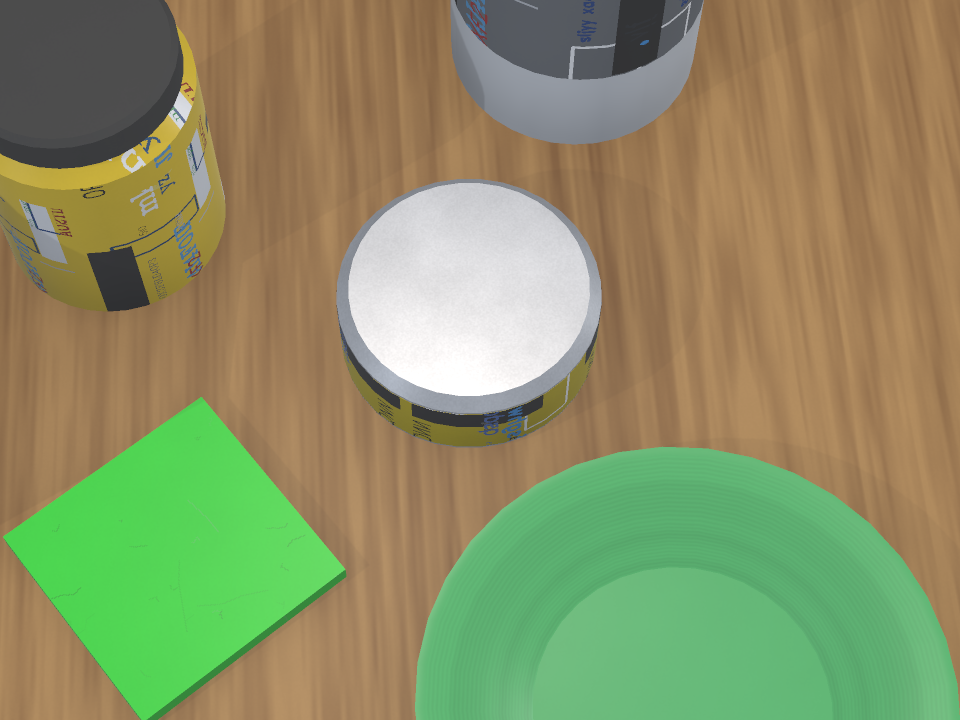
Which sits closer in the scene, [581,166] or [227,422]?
[227,422]

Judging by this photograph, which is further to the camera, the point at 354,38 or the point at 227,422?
the point at 354,38

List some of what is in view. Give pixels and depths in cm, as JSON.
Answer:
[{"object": "tile", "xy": [174, 560], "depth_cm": 60.0}]

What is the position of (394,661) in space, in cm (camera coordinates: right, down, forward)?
(-2.6, 9.3, 59.3)

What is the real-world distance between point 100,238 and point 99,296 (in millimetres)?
38

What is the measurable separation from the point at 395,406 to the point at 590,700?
0.110 metres

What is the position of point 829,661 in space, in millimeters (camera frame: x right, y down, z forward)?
(107, 92, 588)

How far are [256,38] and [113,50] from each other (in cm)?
13.4

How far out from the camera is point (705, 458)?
604mm

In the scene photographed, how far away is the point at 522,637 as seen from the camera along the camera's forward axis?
1.930 feet

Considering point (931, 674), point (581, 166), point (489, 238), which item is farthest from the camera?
point (581, 166)

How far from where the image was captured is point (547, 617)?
1.945 ft

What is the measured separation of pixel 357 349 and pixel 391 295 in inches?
0.82

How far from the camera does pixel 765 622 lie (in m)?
0.595

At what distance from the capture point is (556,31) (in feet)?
2.024

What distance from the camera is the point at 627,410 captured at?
2.069 ft

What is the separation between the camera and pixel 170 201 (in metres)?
0.598

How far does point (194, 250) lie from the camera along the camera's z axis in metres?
0.632
